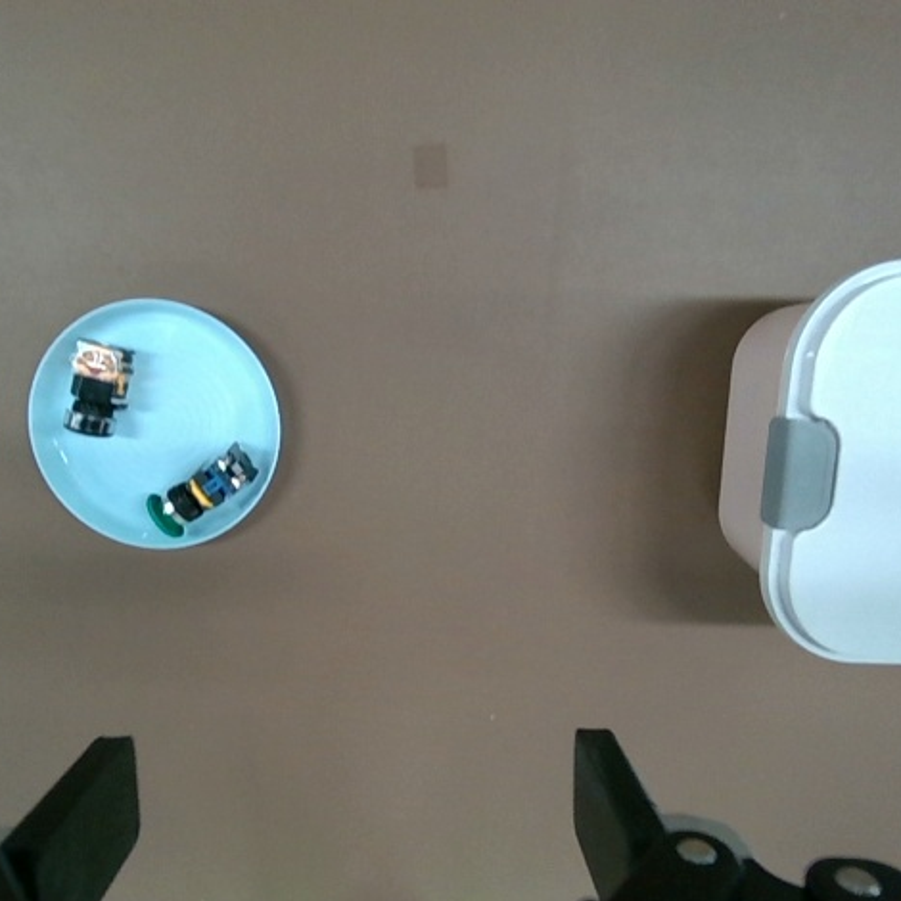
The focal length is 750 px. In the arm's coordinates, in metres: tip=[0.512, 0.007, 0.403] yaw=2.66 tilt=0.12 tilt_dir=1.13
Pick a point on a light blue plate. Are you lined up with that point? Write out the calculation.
Light blue plate: pixel (202, 397)
Going straight down, the gripper lands at: (390, 438)
Offset right in the image ≈ -0.141 m
Offset up in the image ≈ 0.035 m
Image right, in the arm's axes = (cos(yaw), sin(yaw)) = (cos(2.66), sin(2.66)) = (-0.886, 0.463)
Image up, in the arm's axes = (-sin(yaw), cos(yaw)) = (-0.463, -0.886)
Move = offset right · image right + offset up · image up = -0.141 · (-0.886, 0.463) + 0.035 · (-0.463, -0.886) = (0.109, -0.096) m
New position = tip + move = (0.512, 0.007) + (0.109, -0.096) = (0.621, -0.089) m
Distance to move = √(0.109² + (-0.096)²) = 0.145 m
Lined up (within 0.02 m)? 0.145 ≥ 0.02, so no
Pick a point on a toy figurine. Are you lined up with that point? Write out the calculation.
Toy figurine: pixel (232, 470)
Going straight down, the gripper lands at: (390, 438)
Offset right in the image ≈ -0.114 m
Offset up in the image ≈ -0.015 m
Image right, in the arm's axes = (cos(yaw), sin(yaw)) = (cos(2.66), sin(2.66)) = (-0.886, 0.463)
Image up, in the arm's axes = (-sin(yaw), cos(yaw)) = (-0.463, -0.886)
Move = offset right · image right + offset up · image up = -0.114 · (-0.886, 0.463) + (-0.015) · (-0.463, -0.886) = (0.108, -0.039) m
New position = tip + move = (0.512, 0.007) + (0.108, -0.039) = (0.620, -0.032) m
Distance to move = √(0.108² + (-0.039)²) = 0.115 m
Lined up (within 0.02 m)? 0.115 ≥ 0.02, so no
